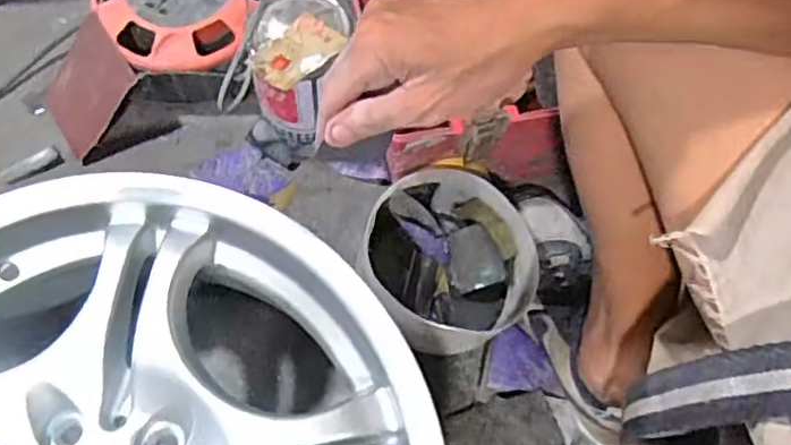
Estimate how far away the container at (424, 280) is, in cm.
67.5
